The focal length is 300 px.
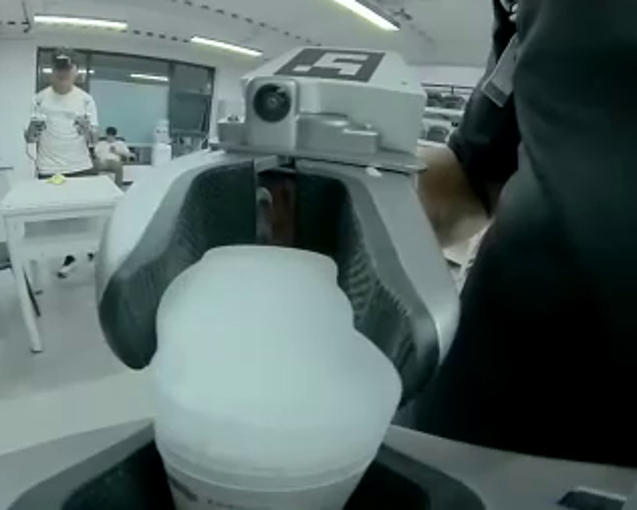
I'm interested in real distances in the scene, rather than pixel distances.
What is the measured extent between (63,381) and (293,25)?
4820 mm

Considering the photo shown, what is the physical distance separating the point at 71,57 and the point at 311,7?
2909 millimetres

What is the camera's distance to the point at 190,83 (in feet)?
16.154

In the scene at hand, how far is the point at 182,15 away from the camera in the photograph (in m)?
3.056

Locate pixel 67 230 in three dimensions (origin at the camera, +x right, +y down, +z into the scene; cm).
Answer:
(-122.3, -13.5, 118.1)

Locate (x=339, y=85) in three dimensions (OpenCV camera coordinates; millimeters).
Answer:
(11, -73, 125)

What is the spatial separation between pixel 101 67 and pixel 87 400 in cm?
528.1

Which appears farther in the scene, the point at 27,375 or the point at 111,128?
the point at 111,128

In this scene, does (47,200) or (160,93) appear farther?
(160,93)

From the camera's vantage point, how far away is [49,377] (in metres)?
0.971

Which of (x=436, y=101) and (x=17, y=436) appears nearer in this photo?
(x=17, y=436)

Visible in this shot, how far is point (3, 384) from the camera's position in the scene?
0.825 m

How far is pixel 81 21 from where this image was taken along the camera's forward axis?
2.410 m

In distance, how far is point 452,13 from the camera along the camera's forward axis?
2816 mm

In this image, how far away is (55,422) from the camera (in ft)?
2.655

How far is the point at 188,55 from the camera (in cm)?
462.6

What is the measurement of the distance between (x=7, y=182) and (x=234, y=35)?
4.043m
